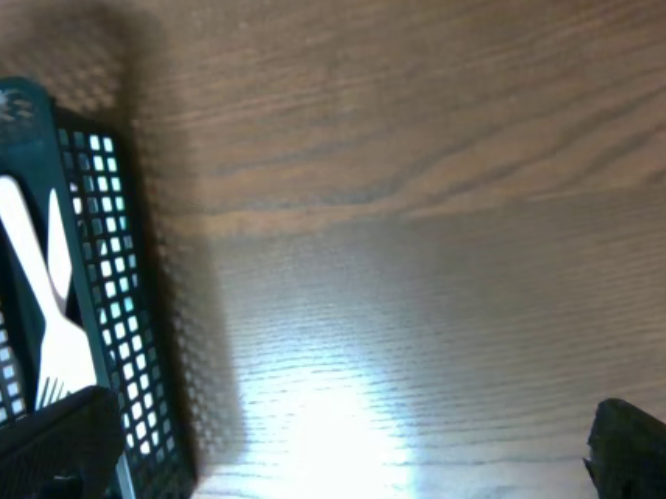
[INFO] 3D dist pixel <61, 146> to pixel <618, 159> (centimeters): 30
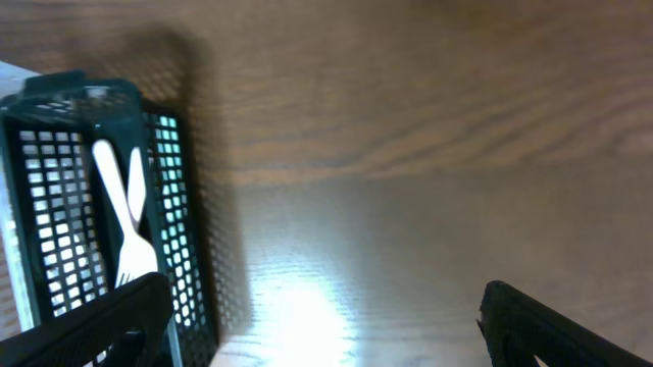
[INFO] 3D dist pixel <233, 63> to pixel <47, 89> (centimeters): 15
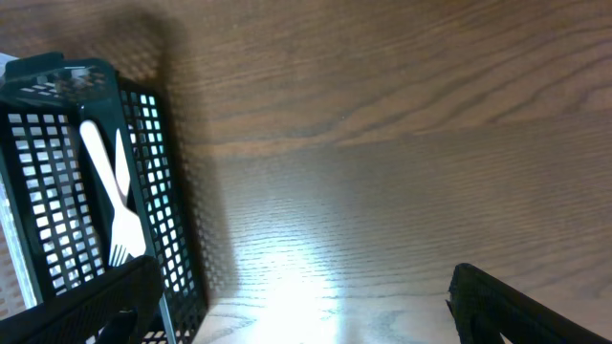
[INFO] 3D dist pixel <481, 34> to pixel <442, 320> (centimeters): 28
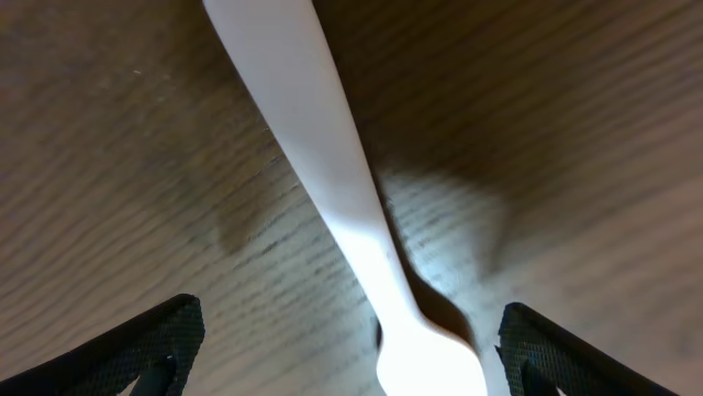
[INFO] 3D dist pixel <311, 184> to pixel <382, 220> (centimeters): 2
